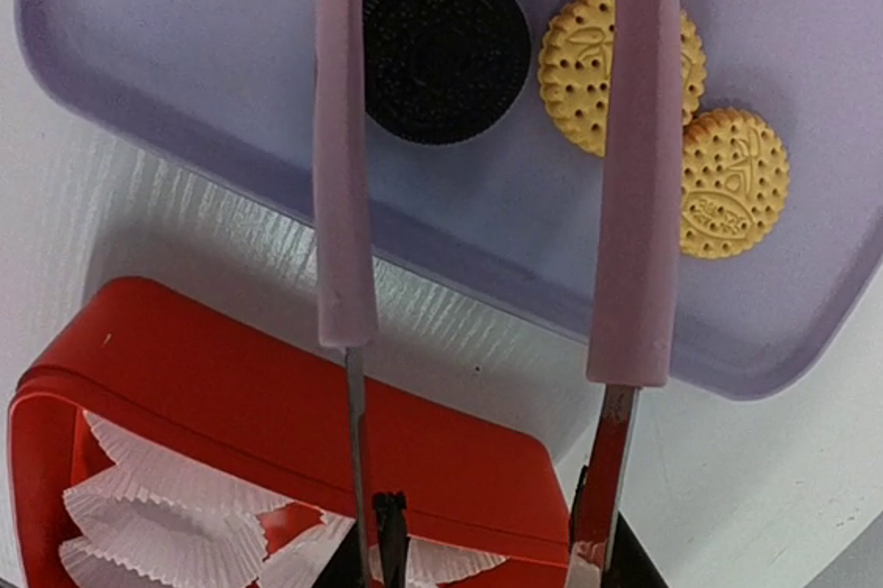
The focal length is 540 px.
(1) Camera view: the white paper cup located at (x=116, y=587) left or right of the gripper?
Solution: Left.
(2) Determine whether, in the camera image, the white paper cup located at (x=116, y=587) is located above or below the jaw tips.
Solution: Below.
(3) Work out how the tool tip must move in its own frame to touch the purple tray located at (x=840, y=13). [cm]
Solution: 12.3 centimeters right, 9.4 centimeters up, 10.3 centimeters forward.
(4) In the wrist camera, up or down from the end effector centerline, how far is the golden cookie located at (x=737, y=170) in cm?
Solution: 4.1 centimeters up.
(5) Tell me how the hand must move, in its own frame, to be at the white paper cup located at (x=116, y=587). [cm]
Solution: 18.0 centimeters left, 14.2 centimeters down, 2.7 centimeters forward.
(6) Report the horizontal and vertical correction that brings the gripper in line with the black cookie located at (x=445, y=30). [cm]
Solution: 0.9 centimeters left, 7.9 centimeters up.
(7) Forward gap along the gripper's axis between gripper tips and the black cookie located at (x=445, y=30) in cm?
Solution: 7.2 centimeters.
